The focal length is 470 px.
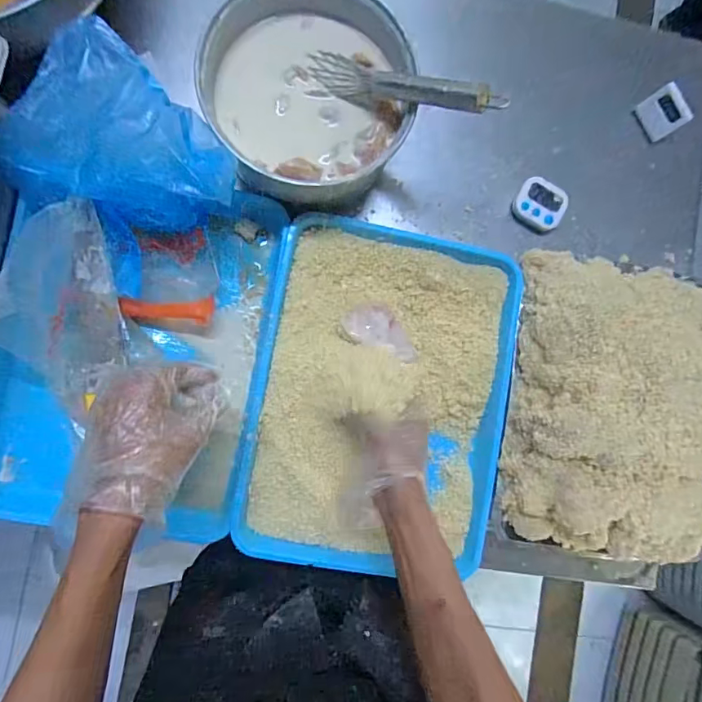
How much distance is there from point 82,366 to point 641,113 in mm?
825

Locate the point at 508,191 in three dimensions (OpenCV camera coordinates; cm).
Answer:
(22.4, -22.8, 67.7)

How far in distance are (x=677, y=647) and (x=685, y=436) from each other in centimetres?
117.5

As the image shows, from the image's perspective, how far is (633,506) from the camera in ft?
1.83

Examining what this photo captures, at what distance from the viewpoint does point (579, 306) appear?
0.55m

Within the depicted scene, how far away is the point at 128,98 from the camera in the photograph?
0.46 metres

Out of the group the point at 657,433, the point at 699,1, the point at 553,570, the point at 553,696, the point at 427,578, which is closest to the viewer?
the point at 427,578

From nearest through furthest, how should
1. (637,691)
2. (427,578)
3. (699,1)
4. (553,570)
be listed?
1. (427,578)
2. (553,570)
3. (637,691)
4. (699,1)

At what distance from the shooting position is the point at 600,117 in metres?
0.70

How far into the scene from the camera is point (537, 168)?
2.276 feet

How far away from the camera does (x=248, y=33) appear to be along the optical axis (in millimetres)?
539

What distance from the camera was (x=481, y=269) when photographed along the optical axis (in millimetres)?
611

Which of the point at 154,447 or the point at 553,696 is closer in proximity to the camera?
the point at 154,447

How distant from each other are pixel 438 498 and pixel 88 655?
1.319ft

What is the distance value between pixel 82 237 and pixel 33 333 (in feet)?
0.41

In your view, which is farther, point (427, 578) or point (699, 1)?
point (699, 1)

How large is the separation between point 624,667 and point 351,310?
1.54 metres

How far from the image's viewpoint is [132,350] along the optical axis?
55.4 cm

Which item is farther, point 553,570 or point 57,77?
point 553,570

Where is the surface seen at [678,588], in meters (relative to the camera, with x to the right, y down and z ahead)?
(0.925, 0.671, 1.339)

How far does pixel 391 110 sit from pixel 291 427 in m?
0.39

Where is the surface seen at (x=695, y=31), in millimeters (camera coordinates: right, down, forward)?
(1259, -1169, 1736)

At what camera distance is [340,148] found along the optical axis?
0.55m
